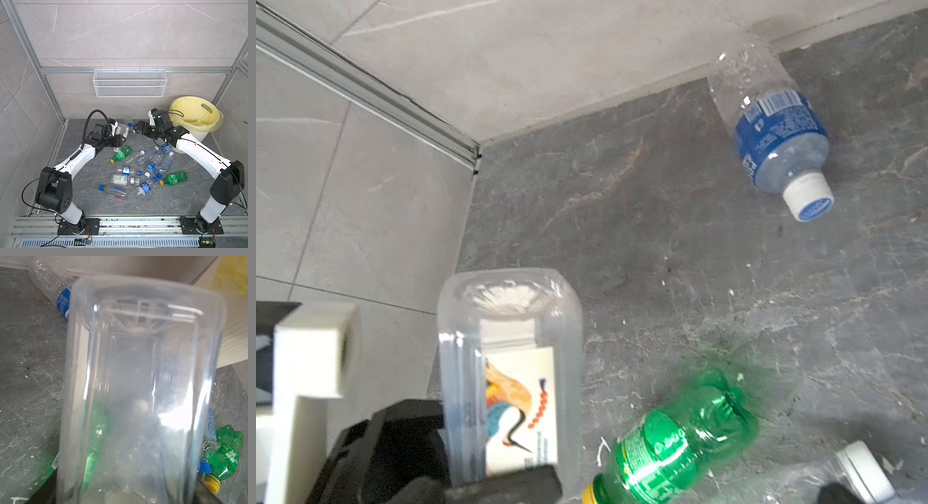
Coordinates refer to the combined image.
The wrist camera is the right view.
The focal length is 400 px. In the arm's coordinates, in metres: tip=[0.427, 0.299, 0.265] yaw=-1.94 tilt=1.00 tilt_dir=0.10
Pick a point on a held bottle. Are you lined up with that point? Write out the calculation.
Held bottle: at (508, 371)
Going straight down, the gripper lands at: (822, 458)
Offset right in the picture ≈ -0.073 m
Offset up in the picture ≈ 0.038 m
Picture right, in the arm's axes = (cos(yaw), sin(yaw)) = (cos(-1.94), sin(-1.94)) = (-0.361, -0.933)
Picture up, in the arm's axes = (-sin(yaw), cos(yaw)) = (0.933, -0.361)
Move = offset right * picture right + offset up * picture up = -0.073 * (-0.361, -0.933) + 0.038 * (0.933, -0.361) = (0.062, 0.054) m
Goal = tip + move = (0.427, 0.299) + (0.062, 0.054) = (0.489, 0.353) m
Distance to move = sqrt(0.062^2 + 0.054^2) = 0.082 m
Lined up (within 0.02 m)? 0.082 >= 0.02, so no
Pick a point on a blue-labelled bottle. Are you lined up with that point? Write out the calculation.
Blue-labelled bottle: at (777, 127)
Going straight down, the gripper lands at: (822, 458)
Offset right in the picture ≈ 0.020 m, after correcting for the viewing angle (in raw pixels, the point is left of the landing spot)
Offset up in the picture ≈ 0.218 m
Picture right, in the arm's axes = (cos(yaw), sin(yaw)) = (cos(-1.94), sin(-1.94)) = (-0.361, -0.933)
Picture up, in the arm's axes = (-sin(yaw), cos(yaw)) = (0.933, -0.361)
Move = offset right * picture right + offset up * picture up = 0.020 * (-0.361, -0.933) + 0.218 * (0.933, -0.361) = (0.196, -0.097) m
Goal = tip + move = (0.427, 0.299) + (0.196, -0.097) = (0.623, 0.202) m
Distance to move = sqrt(0.196^2 + (-0.097)^2) = 0.219 m
Lined up (within 0.02 m)? 0.219 >= 0.02, so no
